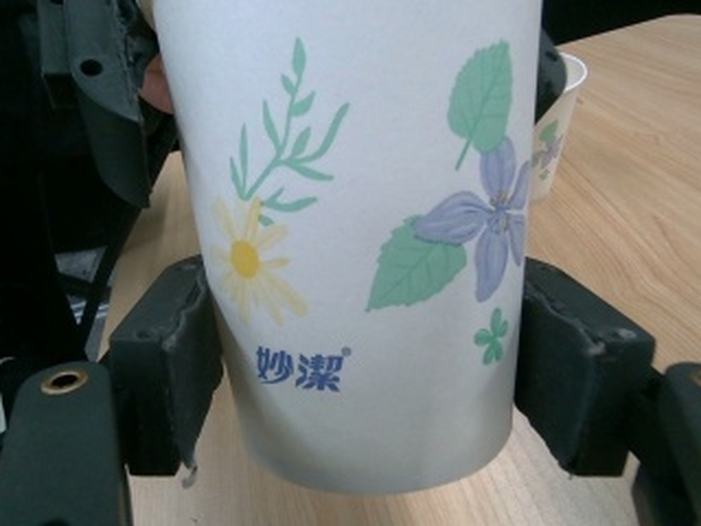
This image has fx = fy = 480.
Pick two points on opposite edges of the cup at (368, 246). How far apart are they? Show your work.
Real span ~ 4.9 cm
Edge pixels: (202, 246), (524, 246)
Span in the image = 524 - 202 = 322 px
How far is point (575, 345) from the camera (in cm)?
6.7
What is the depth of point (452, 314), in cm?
6.6
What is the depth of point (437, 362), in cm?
6.7
